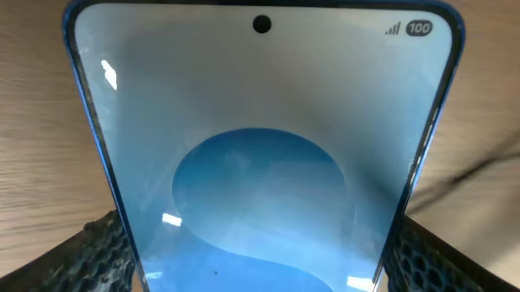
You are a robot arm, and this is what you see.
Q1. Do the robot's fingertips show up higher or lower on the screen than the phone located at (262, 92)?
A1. lower

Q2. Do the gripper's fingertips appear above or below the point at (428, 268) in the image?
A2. above

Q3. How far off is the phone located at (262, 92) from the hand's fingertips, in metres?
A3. 0.047 m

